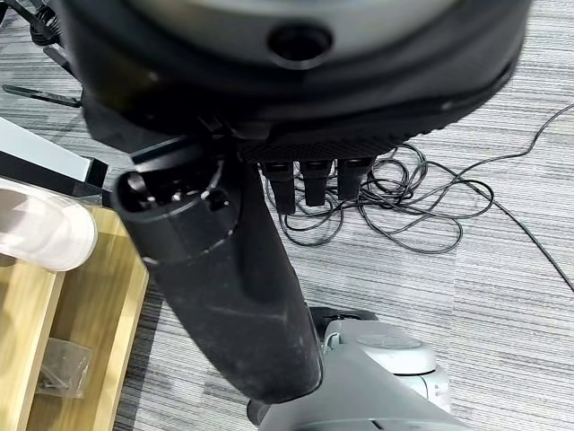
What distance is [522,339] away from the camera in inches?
18.58

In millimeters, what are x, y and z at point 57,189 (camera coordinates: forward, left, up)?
(319, 271, 41)

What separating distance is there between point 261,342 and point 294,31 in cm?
6.9

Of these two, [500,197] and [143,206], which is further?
[500,197]

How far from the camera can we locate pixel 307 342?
0.276 feet

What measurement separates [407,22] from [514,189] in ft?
2.079

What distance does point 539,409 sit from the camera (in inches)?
17.72

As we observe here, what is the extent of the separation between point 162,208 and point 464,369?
0.606 metres

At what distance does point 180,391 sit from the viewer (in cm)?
55.7

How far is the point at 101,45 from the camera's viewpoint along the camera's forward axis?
0.040 metres

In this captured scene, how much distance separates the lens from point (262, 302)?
0.223 ft

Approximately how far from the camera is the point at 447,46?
0.040 meters

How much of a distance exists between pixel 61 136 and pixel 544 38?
1.198m

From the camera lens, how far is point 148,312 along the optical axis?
0.601 meters

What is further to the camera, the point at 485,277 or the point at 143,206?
the point at 485,277

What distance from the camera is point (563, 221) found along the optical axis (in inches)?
19.23

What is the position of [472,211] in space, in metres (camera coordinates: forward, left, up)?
(0.518, -0.356, 0.025)

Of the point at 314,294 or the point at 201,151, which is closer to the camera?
the point at 201,151

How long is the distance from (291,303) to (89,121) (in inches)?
2.52

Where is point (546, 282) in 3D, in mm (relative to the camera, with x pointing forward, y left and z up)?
(478, -464, -103)

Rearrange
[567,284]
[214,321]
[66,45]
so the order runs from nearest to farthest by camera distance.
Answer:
[66,45] < [214,321] < [567,284]

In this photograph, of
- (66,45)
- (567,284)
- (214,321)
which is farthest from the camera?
(567,284)

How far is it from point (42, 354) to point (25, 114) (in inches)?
31.84
